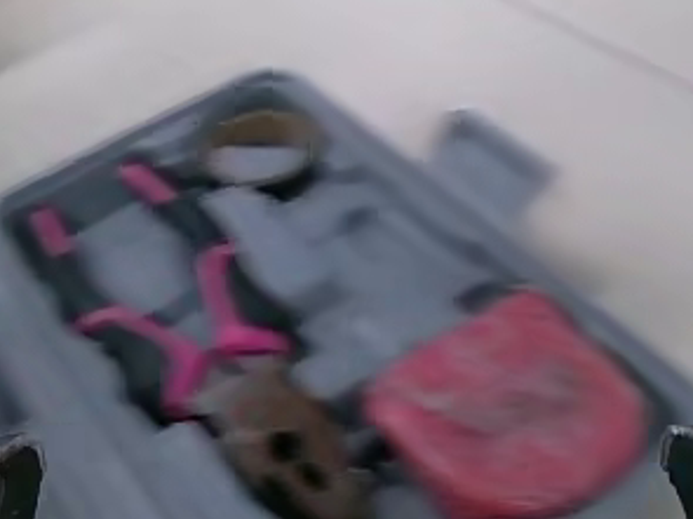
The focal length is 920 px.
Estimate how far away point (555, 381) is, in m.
0.21
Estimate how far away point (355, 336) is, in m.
0.24
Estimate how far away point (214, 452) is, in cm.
22.7
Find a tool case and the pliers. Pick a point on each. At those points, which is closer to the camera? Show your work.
Tool case: at (391, 247), depth ≈ 26.7 cm
Pliers: at (280, 440), depth ≈ 22.6 cm
Comparison: 22.6 < 26.7
Closer to the camera: pliers
